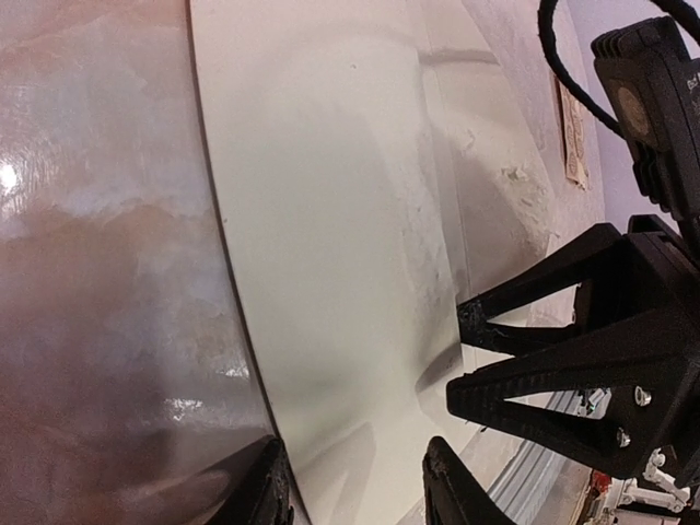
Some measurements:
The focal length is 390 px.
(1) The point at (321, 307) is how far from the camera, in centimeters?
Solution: I'd say 10.6 centimeters.
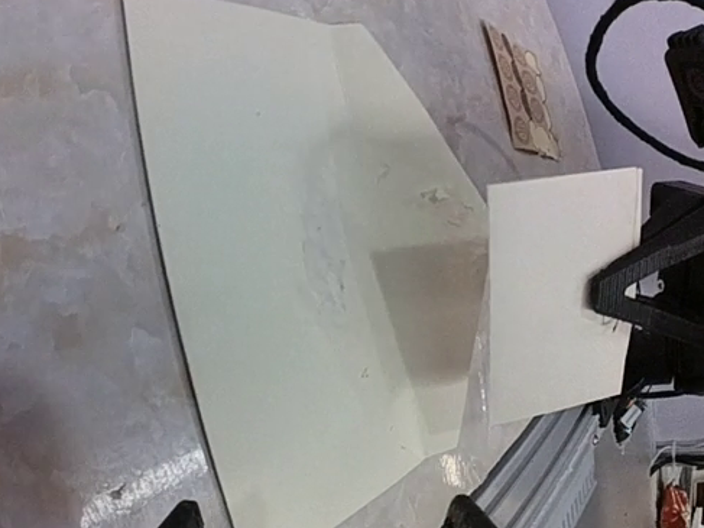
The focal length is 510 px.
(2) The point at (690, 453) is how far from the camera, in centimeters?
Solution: I'd say 64.5 centimeters.
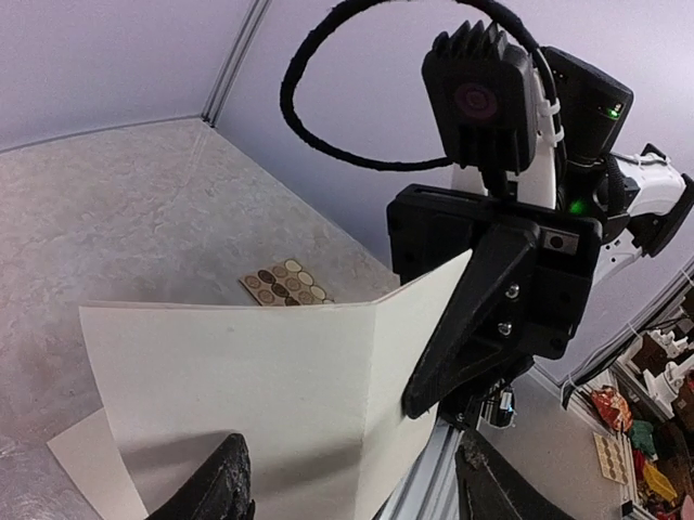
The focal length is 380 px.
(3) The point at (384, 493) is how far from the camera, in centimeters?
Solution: I'd say 13.4 centimeters.
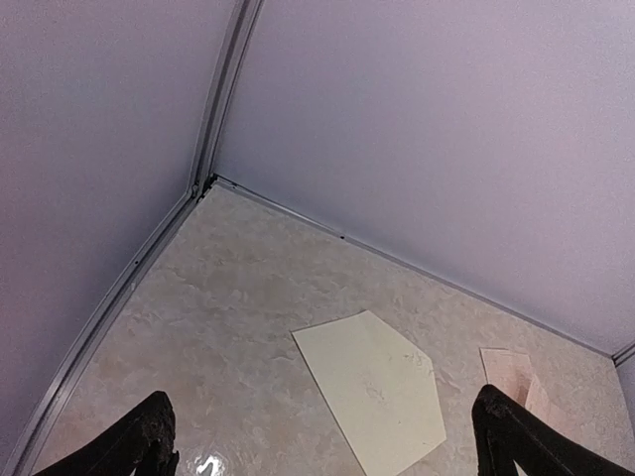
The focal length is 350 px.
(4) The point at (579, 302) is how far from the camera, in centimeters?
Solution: I'd say 63.7 centimeters.
